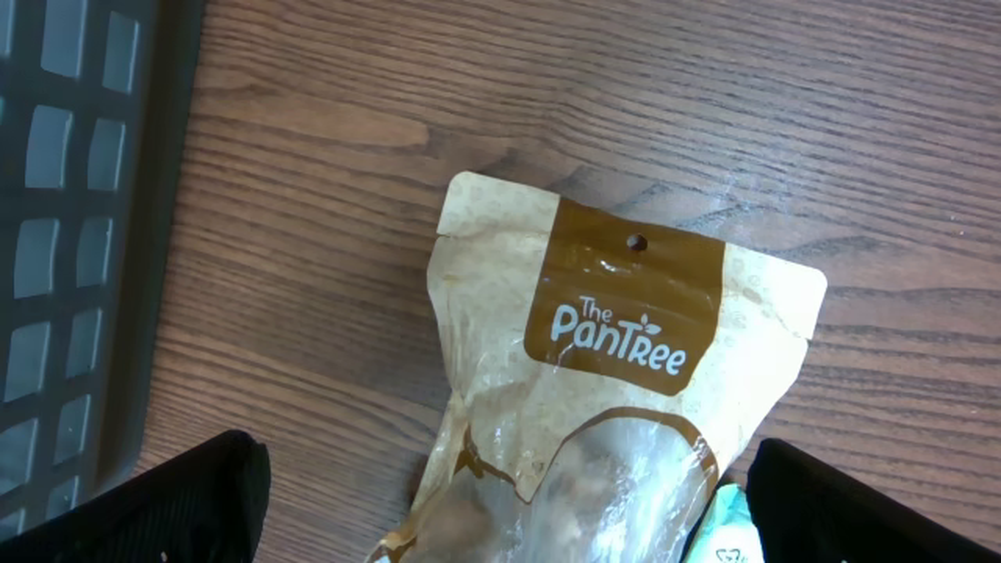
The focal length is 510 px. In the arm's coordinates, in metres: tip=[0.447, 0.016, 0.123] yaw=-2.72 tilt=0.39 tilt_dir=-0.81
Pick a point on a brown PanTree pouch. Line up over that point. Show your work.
Brown PanTree pouch: at (627, 327)
Spot straight below the gripper: (532, 356)
Gap right in the picture ~ 0.034 m
Gap up in the picture ~ 0.010 m
Picture right, in the arm's axes = (cos(yaw), sin(yaw)) = (cos(-2.72), sin(-2.72)) = (-0.912, -0.409)
Picture up, in the arm's axes = (-sin(yaw), cos(yaw)) = (0.409, -0.912)
Move = gap right * picture right + gap up * picture up = 0.034 * (-0.912, -0.409) + 0.010 * (0.409, -0.912) = (-0.027, -0.023) m
Goal = tip + move = (0.447, 0.016) + (-0.027, -0.023) = (0.420, -0.007) m
Distance to move = sqrt((-0.027)**2 + (-0.023)**2) = 0.035 m
Already lined up (within 0.02 m)? 0.035 >= 0.02, so no
